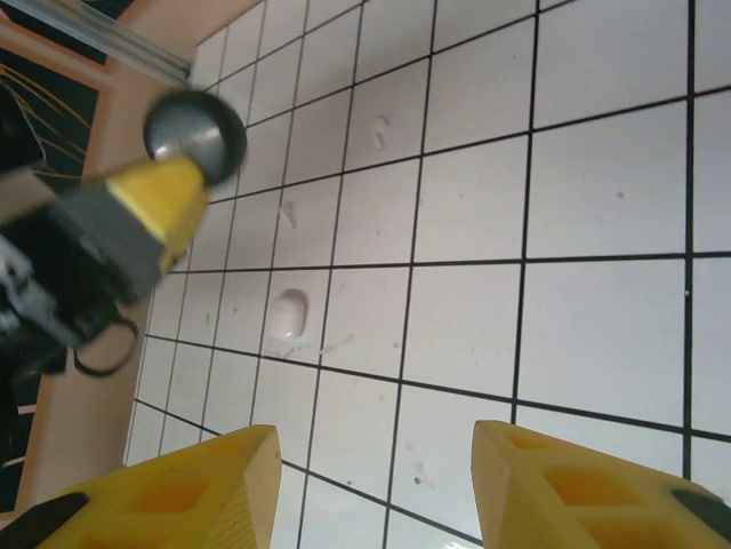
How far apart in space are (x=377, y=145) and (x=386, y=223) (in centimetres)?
8.3

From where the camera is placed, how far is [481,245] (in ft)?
1.16

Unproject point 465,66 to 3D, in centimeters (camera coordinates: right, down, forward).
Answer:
(8.8, -18.5, 39.2)

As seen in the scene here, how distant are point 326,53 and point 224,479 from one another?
54.8 centimetres

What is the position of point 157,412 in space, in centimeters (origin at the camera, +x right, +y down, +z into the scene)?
(-30.1, 19.2, 64.8)

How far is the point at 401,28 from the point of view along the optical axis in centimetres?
45.3

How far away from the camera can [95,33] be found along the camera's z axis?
728 millimetres

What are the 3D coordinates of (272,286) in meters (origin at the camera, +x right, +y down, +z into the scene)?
(-0.107, 0.008, 0.520)

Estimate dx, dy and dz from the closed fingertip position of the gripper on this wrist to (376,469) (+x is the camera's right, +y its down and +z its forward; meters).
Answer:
(0.007, 0.127, 0.288)

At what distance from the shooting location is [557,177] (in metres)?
0.32

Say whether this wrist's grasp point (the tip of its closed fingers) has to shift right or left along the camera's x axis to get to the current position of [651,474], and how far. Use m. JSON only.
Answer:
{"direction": "right", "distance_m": 0.041}

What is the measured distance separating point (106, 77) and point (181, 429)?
1.950 ft

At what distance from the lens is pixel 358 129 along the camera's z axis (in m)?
0.47

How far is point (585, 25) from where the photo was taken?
327mm

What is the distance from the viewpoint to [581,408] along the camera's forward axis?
0.29 m

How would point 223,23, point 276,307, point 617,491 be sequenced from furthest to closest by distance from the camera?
1. point 223,23
2. point 276,307
3. point 617,491

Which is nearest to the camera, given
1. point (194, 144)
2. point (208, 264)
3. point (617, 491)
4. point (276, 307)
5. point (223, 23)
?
point (617, 491)

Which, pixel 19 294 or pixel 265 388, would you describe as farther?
pixel 265 388

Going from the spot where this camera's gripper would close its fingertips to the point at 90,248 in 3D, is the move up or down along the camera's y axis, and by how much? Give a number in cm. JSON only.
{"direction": "up", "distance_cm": 4.9}

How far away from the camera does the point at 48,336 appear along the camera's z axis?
249 mm

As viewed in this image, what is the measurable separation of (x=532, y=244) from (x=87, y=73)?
0.77 meters

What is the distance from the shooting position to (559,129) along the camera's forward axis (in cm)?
32.7

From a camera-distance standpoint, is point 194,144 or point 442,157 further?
point 442,157

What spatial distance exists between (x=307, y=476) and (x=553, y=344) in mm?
266

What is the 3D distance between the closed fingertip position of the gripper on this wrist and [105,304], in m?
0.20

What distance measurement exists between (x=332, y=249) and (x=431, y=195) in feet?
0.40
